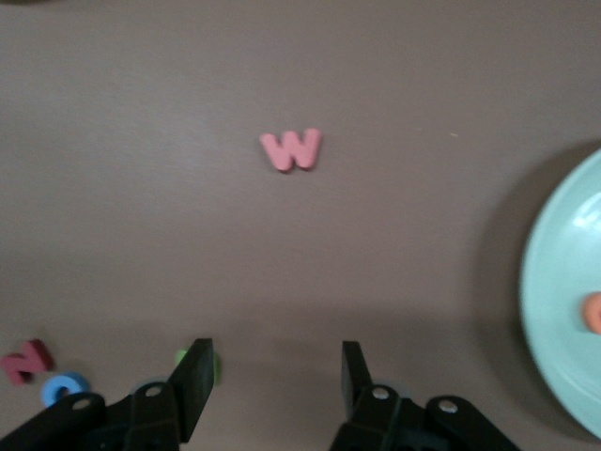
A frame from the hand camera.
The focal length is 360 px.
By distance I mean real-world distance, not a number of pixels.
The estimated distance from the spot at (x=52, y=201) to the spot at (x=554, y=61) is 339 mm.
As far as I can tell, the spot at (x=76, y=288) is 235 mm from the camera.
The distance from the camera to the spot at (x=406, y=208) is 233 mm.
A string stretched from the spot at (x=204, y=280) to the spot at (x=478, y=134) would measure 200 mm.
